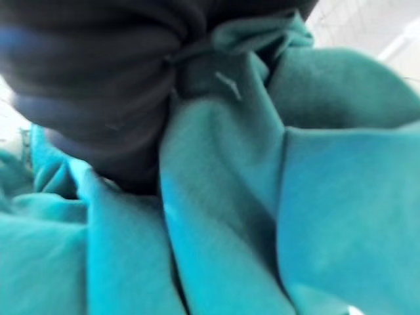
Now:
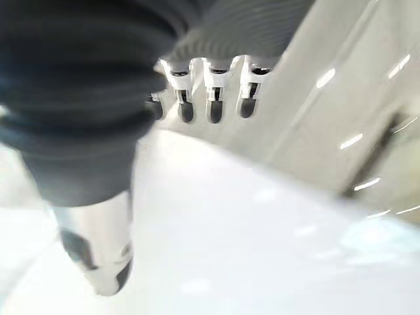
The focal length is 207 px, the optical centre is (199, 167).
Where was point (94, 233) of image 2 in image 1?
moved
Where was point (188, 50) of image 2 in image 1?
moved
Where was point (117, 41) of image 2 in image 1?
on the gripper
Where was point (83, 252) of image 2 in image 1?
moved
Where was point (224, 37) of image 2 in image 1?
moved
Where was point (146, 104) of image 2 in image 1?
on the gripper
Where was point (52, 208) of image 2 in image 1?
moved
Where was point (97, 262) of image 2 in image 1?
moved
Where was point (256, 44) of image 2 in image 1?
moved
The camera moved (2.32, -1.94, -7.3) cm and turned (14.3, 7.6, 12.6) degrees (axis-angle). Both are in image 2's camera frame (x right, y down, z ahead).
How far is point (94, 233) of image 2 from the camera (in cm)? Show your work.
Match in image 1: it moved, so can't triangulate
Depth ≈ 7.2 cm
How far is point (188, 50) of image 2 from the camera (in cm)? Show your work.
Match in image 1: it moved, so can't triangulate
Depth ≈ 10.6 cm
